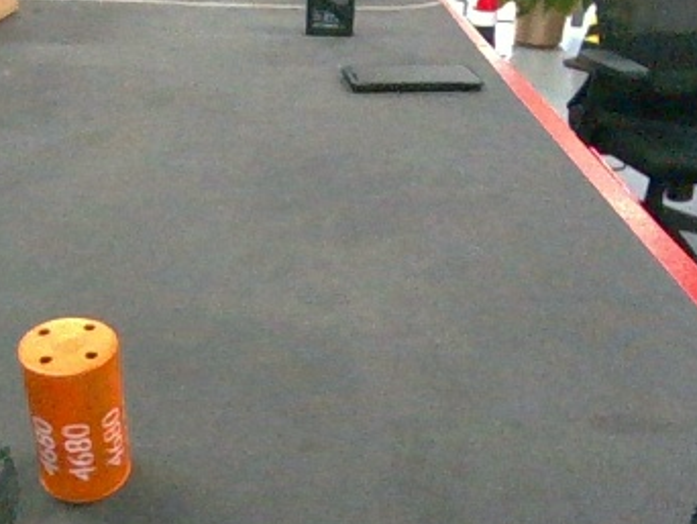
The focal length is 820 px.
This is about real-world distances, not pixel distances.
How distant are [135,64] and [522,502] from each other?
853 mm

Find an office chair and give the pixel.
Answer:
[689, 25]

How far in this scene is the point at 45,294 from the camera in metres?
0.549

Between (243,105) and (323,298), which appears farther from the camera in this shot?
(243,105)

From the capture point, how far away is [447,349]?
0.528 m

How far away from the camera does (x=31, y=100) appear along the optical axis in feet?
3.035

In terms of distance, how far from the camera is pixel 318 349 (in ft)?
1.689

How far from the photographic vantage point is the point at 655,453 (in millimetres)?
454

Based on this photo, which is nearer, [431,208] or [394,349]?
[394,349]

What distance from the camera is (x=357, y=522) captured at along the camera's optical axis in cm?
38.5

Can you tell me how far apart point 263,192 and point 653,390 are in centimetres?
37.0

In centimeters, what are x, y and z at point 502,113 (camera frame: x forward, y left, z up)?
(97.9, -17.4, 17.0)

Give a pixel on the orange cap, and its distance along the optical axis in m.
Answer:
[74, 406], 0.348 m

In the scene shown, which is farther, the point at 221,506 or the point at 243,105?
the point at 243,105

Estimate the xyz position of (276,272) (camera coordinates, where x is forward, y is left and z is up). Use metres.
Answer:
(0.602, 0.054, -0.008)

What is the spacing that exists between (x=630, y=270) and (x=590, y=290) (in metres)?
0.057

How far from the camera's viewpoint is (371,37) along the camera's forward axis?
49.78 inches

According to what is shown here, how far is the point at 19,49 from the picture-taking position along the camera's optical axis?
43.67 inches

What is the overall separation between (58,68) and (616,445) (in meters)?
0.855
